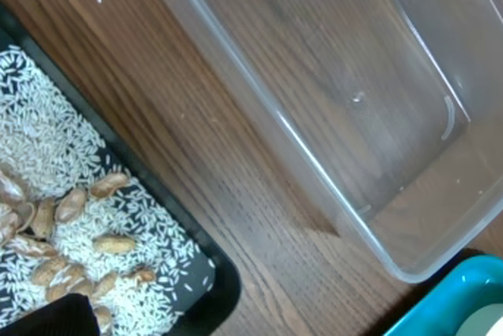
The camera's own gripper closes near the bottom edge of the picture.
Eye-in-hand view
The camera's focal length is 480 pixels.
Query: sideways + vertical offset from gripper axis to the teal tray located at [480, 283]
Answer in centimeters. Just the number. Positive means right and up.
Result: +13.8, -21.8
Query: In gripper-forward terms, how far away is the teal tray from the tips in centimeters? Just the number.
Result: 25.7
